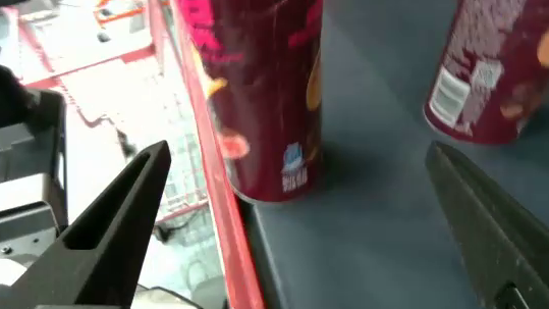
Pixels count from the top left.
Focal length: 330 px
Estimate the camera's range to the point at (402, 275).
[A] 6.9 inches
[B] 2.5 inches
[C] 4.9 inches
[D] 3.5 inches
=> A
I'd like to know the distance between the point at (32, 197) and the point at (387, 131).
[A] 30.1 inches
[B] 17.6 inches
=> B
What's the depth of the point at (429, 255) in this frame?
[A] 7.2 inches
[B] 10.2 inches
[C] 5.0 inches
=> A
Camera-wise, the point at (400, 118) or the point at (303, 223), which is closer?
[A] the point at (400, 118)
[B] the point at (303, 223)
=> B
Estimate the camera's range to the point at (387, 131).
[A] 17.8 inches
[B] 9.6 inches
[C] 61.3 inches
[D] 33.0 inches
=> B
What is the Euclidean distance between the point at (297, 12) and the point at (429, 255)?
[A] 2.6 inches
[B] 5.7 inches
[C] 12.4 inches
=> B
